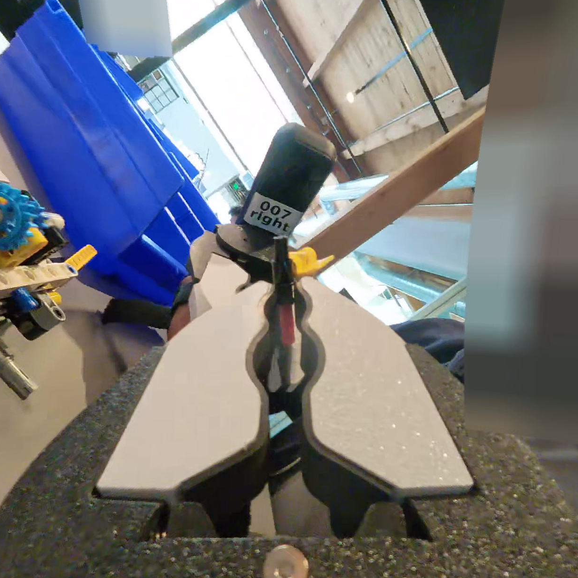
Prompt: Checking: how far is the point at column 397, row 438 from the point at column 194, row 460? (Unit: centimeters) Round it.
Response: It's about 4 centimeters.

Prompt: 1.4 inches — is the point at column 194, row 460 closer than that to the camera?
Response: no

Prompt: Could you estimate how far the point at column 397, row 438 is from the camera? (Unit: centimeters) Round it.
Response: Somewhere near 7 centimeters.

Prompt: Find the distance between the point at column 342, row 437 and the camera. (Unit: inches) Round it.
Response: About 3 inches from the camera.

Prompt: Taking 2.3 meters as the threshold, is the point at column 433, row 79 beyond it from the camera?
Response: yes

